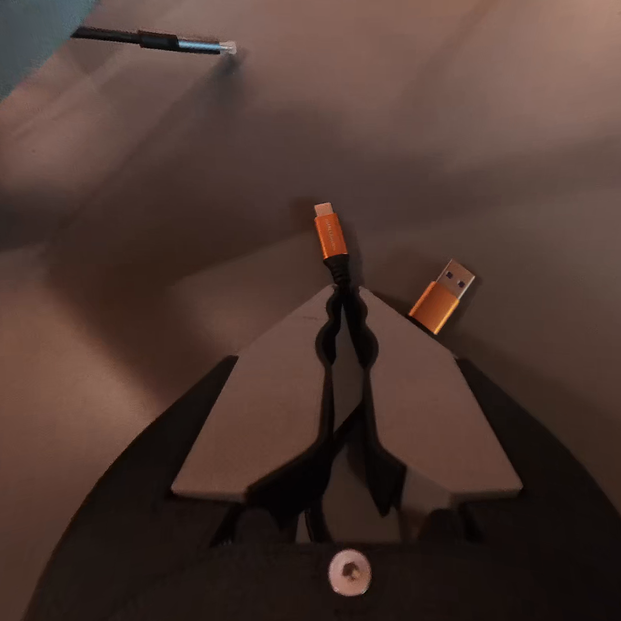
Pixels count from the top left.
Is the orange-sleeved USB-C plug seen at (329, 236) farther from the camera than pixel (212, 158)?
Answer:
no
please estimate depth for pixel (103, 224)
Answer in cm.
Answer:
Roughly 20.6 cm.
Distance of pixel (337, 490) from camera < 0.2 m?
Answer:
yes
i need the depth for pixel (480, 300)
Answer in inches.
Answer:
It's about 5.7 in away.
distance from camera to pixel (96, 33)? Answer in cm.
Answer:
I'd say 20.9 cm.
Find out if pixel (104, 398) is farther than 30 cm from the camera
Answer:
no
